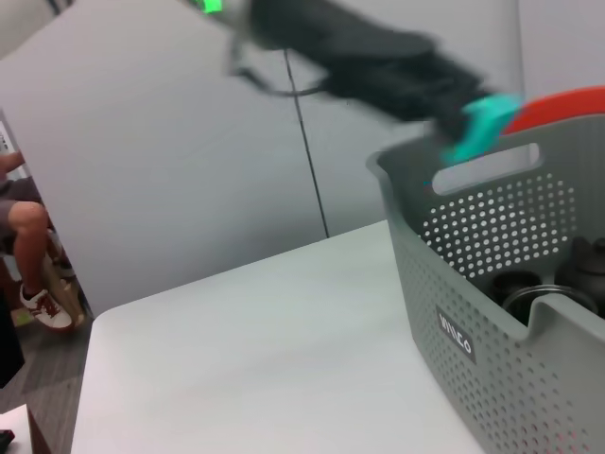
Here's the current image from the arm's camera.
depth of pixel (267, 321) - 0.669 m.
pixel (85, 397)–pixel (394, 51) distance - 0.474 m.
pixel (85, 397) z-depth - 0.616 m.
